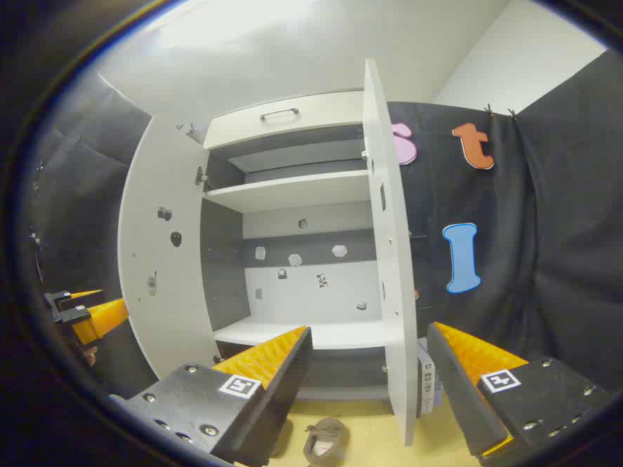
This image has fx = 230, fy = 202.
How distant is the surface at column 434, row 161 from the surface at column 238, row 158, in centimetres? No need to be exact. Just the number.

76

How distant is the surface at column 551, row 162 from the surface at column 426, row 248, in centimetres? No need to be exact. Just the number.

78

How distant is the surface at column 420, row 282 from the surface at column 328, row 358, in centimetres? No need to be exact. Just the number.

48

What distance is the surface at column 551, row 162 from the camera at, in centimetres? No need to be exact. Just the number.

50

Distance of the surface at column 238, row 158 from camera < 43 centimetres?

No.

What distance is the surface at column 469, row 140 from the camera at, in centimetres? No need to be exact. Just the number.

74

